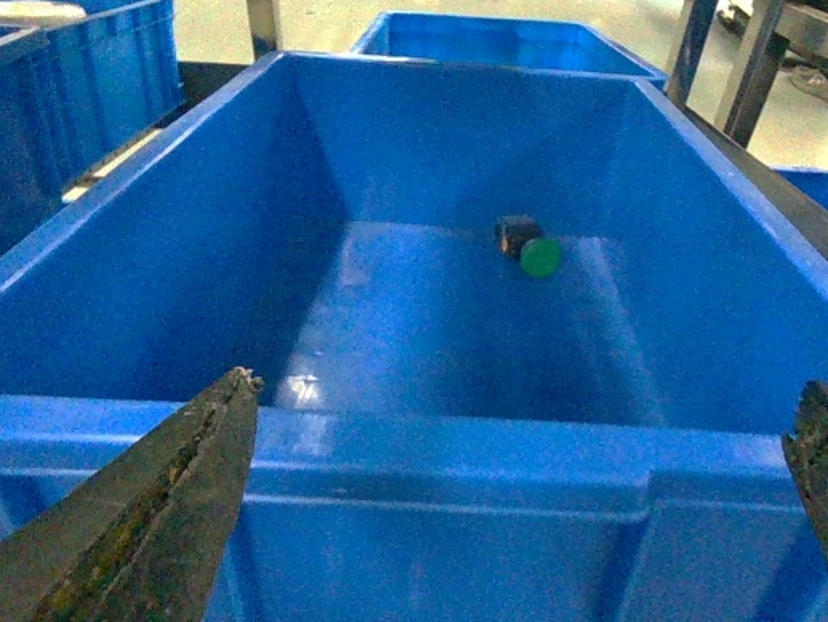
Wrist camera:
<question>how wide would u say the round green-capped push button is
(Unit: mm)</question>
<answer>approx. 38 mm</answer>
<question>what depth is the round green-capped push button at
(Unit: mm)</question>
<answer>approx. 598 mm</answer>
<question>From the round green-capped push button near [540, 254], how far is the blue bin near [558, 45] (mm)?</question>
<answer>approx. 521 mm</answer>
